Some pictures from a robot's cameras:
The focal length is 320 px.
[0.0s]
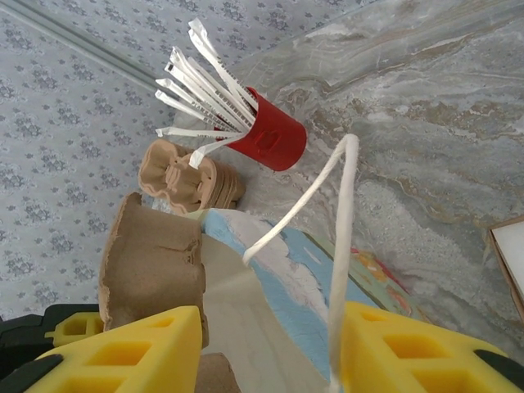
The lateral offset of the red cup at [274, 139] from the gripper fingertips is 0.017 meters right.
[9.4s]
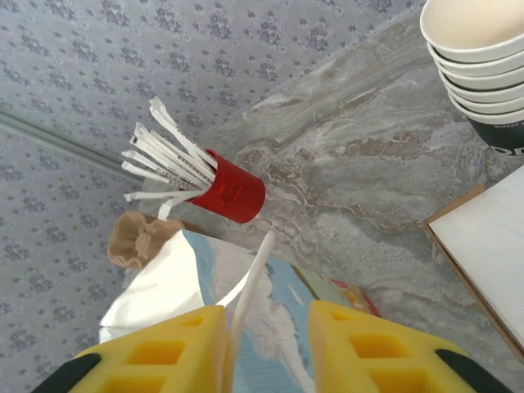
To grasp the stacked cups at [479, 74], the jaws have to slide right.
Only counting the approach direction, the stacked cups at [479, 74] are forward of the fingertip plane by 0.168 meters.
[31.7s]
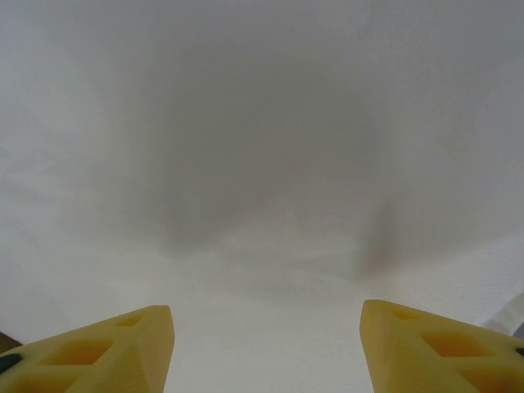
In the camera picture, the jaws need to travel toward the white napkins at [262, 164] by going up.
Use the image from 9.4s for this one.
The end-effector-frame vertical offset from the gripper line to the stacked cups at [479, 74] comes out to 0.055 meters up.
